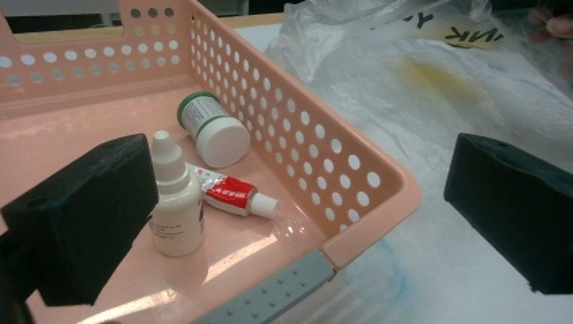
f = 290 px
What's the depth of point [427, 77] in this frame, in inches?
16.6 in.
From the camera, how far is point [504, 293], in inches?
7.7 in or so.
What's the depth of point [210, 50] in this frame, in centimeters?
It's 26.9 cm away.
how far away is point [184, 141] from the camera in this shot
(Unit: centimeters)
Point [184, 141] sits about 25.3 cm away.
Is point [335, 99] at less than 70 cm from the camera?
yes
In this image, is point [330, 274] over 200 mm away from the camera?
no
